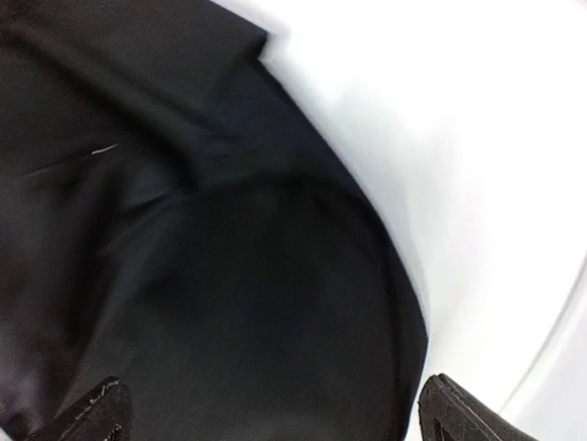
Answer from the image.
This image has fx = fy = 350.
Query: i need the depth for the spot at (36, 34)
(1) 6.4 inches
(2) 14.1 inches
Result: (1) 6.4 inches
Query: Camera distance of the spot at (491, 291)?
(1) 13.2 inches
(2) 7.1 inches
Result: (2) 7.1 inches
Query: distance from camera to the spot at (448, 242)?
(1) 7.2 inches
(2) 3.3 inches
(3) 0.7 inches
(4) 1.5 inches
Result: (1) 7.2 inches
